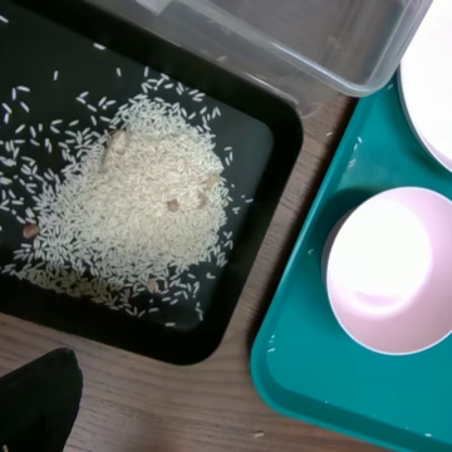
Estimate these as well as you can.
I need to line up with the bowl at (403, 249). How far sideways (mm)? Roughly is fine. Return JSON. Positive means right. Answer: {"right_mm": 101}
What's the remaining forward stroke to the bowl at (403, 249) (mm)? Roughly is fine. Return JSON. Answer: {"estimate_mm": 214}
